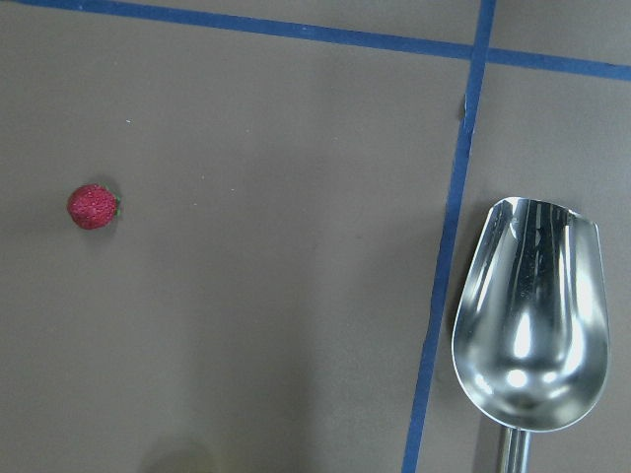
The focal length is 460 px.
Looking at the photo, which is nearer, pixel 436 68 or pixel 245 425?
pixel 436 68

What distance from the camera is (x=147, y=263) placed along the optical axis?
0.338 m

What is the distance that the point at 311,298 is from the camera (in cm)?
33.1

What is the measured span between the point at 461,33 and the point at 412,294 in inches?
7.29

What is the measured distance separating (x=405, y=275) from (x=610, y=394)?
0.169 meters

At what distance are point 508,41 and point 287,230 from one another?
0.201 meters

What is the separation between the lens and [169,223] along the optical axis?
0.335 m

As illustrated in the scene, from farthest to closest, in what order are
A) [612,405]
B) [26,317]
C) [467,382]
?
[26,317], [612,405], [467,382]

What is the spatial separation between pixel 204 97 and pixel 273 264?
131 millimetres

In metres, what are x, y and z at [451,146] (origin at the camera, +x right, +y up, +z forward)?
(0.094, 0.062, 0.319)

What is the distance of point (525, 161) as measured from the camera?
317mm

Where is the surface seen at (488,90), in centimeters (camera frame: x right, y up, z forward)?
(11.9, 10.0, 31.6)

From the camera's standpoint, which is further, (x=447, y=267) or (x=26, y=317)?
(x=26, y=317)

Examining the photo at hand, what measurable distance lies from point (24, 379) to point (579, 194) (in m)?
0.431

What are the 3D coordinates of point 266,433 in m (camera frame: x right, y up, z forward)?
(-0.037, -0.147, 0.339)

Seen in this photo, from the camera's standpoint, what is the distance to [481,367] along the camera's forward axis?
0.306 meters

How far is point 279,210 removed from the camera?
0.329 metres

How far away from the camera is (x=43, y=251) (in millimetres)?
342

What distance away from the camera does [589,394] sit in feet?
0.943

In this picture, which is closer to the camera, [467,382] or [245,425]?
[467,382]

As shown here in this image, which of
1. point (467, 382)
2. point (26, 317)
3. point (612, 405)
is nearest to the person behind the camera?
point (467, 382)

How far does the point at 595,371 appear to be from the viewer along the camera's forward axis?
0.954ft

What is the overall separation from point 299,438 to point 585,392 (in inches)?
7.73
